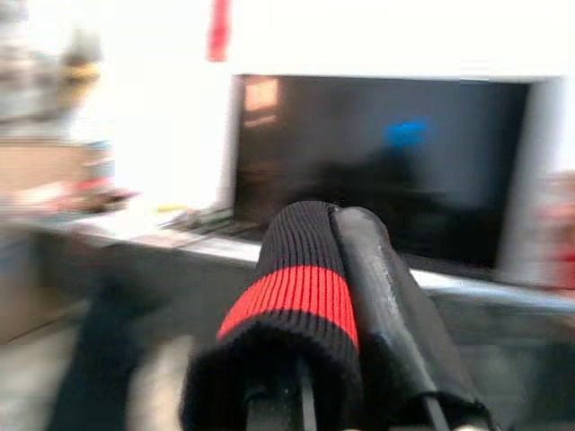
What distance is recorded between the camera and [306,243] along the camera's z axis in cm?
7.3

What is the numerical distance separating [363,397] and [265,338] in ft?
0.075

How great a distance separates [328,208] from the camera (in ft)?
0.268

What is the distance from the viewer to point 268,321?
0.074 meters

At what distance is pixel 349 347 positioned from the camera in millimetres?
74

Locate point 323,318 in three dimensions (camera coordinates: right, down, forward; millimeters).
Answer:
(7, 22, 76)

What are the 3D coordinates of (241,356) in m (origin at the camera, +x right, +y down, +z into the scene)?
(-0.010, 0.030, 0.075)

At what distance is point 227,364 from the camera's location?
7.5cm

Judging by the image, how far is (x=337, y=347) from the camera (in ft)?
0.236

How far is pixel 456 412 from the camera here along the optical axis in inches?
2.65

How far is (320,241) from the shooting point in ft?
0.239

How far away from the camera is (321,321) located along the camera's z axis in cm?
7.5

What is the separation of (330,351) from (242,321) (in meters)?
0.019

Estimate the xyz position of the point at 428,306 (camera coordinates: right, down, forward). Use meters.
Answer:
(0.029, 0.019, 0.075)
